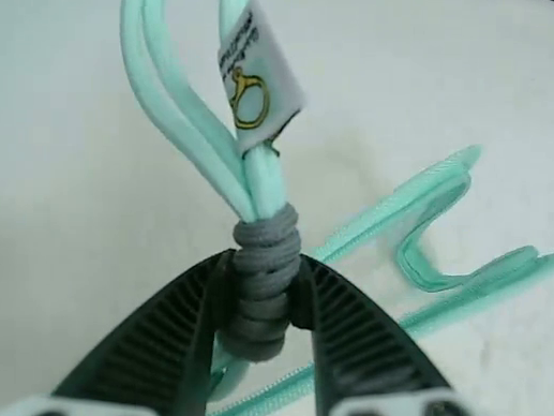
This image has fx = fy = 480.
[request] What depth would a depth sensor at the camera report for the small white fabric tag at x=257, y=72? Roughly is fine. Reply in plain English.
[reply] 0.11 m or so.
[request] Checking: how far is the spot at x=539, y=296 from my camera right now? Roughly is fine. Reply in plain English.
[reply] I'd say 0.28 m.
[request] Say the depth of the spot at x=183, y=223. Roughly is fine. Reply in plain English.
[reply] Approximately 0.30 m.
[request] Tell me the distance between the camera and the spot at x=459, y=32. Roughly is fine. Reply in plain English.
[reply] 0.35 m, roughly.
